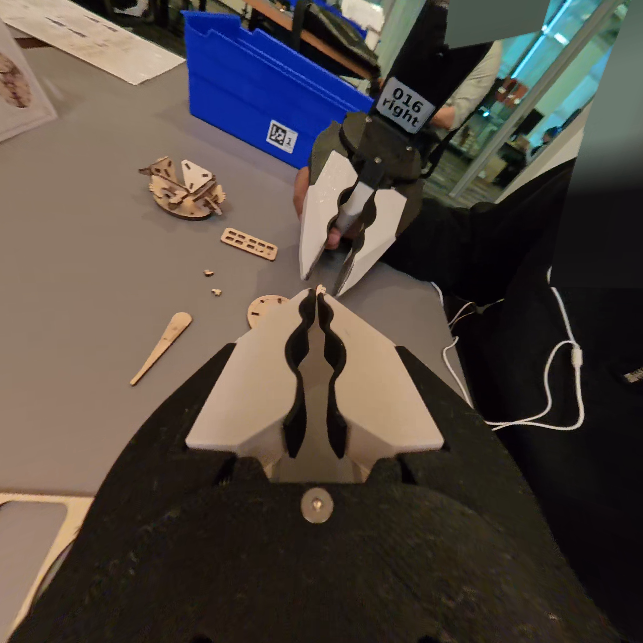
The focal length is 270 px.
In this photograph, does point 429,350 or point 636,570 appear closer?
point 636,570

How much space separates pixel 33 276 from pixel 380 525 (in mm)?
237

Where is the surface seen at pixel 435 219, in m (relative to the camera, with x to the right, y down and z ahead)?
(0.146, -0.130, 0.346)

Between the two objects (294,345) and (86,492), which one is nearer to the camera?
(294,345)

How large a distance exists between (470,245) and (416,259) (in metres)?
0.084

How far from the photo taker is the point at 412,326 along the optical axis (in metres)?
0.306

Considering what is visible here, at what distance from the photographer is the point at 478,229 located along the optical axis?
370 millimetres

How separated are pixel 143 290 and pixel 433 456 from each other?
211 millimetres

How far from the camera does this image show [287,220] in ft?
1.088

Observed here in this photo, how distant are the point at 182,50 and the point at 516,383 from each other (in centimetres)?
394.1

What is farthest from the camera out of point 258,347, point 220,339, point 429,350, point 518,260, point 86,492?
point 518,260

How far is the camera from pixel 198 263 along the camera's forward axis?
0.762 feet

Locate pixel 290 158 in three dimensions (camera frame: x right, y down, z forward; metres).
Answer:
(-0.048, -0.255, 0.422)

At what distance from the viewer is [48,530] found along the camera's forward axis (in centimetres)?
11.2

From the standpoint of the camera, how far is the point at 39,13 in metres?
0.384

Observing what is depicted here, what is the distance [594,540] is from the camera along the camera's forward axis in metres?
0.182

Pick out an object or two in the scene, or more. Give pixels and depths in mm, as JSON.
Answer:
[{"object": "grey table", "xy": [87, 313], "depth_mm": 170}]

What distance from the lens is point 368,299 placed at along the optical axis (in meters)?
0.304
